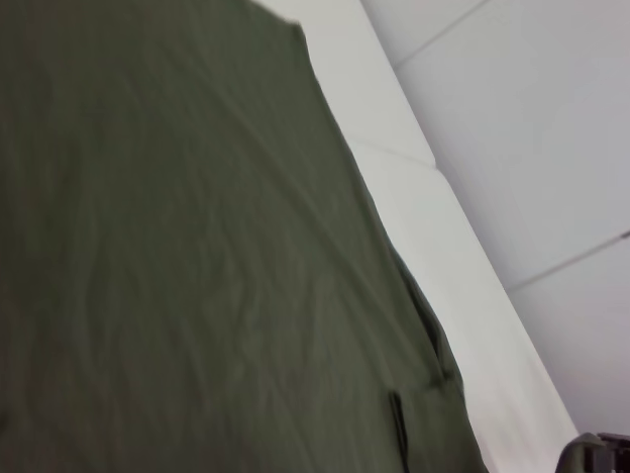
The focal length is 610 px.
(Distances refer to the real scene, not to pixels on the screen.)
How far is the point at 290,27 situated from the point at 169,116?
300 mm

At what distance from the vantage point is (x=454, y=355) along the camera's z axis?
1.988ft

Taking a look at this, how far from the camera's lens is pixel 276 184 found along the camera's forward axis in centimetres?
48.5

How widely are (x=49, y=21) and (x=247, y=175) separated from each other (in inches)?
6.39

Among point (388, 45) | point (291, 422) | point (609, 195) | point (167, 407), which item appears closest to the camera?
point (167, 407)

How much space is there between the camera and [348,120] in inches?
27.67

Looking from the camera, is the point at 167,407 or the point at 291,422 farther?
the point at 291,422

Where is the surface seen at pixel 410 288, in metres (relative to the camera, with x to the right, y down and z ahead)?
(0.090, 0.049, 0.580)

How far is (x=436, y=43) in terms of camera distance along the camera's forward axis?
38.07 inches

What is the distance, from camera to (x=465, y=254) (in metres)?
0.799

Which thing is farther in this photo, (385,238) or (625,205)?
(625,205)

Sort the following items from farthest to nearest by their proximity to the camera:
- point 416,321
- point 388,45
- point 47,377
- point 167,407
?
point 388,45
point 416,321
point 167,407
point 47,377

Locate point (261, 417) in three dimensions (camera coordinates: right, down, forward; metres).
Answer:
(-0.030, 0.102, 0.345)

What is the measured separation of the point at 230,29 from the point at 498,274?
55.1 centimetres

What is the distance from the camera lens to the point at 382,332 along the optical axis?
502 mm

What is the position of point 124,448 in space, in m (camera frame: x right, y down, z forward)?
(-0.082, 0.092, 0.267)

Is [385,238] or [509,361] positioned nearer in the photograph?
[385,238]

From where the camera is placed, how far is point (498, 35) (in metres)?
0.919

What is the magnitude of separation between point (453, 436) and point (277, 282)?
19.7 centimetres

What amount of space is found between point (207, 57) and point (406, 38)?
57.5 cm

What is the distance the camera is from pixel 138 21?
1.442ft

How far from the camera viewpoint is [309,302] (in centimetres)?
44.0

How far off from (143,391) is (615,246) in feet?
2.394
